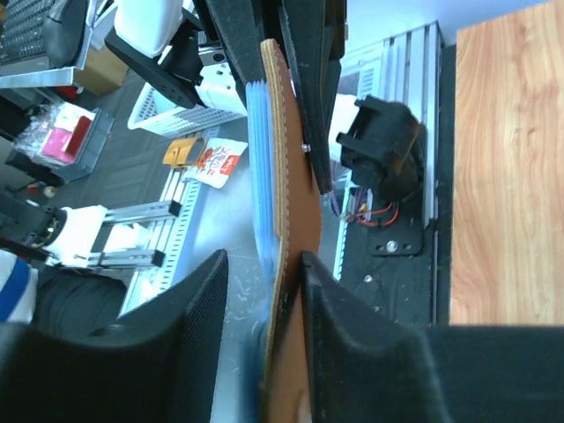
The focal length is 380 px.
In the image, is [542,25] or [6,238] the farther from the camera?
[6,238]

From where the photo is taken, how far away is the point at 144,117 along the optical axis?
0.917 metres

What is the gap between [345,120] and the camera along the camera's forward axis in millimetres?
418

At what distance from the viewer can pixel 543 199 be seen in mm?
412

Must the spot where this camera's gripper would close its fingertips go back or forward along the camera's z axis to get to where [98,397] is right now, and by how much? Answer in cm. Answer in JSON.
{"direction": "back", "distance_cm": 9.9}

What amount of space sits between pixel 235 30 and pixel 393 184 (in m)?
0.343

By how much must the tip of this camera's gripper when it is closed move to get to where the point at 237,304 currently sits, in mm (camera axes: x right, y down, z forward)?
(-62, 124, 435)

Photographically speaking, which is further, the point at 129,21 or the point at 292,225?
the point at 129,21

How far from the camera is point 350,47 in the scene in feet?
2.280

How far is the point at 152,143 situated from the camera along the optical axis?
112.49 inches

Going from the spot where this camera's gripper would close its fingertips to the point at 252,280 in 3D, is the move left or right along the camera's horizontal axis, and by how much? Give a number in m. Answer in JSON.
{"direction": "left", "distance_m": 0.039}

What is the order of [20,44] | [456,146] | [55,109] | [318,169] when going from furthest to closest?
[55,109] → [20,44] → [456,146] → [318,169]

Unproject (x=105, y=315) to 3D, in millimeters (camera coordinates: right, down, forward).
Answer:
(-374, 219, 799)

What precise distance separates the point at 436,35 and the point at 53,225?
2.872 ft

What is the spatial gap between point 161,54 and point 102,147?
3.314m

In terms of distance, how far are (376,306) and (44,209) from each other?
0.782 m

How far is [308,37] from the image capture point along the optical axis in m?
0.145

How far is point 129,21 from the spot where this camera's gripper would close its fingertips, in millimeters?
350

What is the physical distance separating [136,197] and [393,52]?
2.308m

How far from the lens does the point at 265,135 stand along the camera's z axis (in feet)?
0.441

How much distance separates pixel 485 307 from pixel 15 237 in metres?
0.927

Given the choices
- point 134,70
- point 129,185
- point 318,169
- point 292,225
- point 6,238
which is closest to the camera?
point 292,225

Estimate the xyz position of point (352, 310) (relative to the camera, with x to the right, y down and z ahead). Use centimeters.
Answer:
(1.6, 2.3, 8.7)

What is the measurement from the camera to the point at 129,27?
0.393m

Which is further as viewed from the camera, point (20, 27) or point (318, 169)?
point (20, 27)

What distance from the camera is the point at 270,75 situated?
13.2cm

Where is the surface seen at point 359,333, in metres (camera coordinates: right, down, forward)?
(0.015, 0.023, 0.071)
